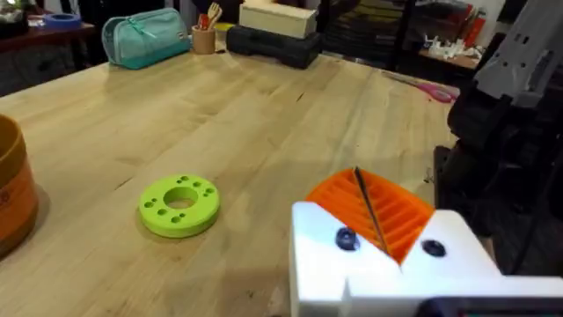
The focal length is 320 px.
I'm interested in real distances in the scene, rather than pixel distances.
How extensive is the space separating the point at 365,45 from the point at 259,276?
1954mm

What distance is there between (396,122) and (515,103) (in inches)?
10.83

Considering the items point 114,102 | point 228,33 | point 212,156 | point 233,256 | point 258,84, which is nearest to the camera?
point 233,256

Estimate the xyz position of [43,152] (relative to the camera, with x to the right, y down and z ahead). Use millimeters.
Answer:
(-313, -12, 426)

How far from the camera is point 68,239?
1.055ft

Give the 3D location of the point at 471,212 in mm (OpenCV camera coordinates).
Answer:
(256, 68, 427)

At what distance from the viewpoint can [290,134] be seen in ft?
1.810

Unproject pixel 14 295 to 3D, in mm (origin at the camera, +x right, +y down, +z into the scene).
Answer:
(-224, 113, 271)

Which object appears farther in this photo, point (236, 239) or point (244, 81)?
point (244, 81)

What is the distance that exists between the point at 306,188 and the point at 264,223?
0.090 metres

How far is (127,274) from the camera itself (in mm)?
301

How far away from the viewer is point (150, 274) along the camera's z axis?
0.304 m

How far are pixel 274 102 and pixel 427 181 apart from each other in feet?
1.049

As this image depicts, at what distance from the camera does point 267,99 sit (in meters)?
0.649

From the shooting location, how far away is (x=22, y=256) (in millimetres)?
301

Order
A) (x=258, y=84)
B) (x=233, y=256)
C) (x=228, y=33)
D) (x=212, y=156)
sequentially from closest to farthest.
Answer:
(x=233, y=256) < (x=212, y=156) < (x=258, y=84) < (x=228, y=33)

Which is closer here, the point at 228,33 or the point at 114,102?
the point at 114,102

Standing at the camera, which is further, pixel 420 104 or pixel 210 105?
pixel 420 104

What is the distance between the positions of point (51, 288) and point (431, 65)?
216.3 cm

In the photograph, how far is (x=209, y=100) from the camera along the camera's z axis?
2.015ft

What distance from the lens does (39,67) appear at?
7.607 feet

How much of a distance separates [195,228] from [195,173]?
0.361 ft

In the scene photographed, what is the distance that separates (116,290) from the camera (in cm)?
28.6
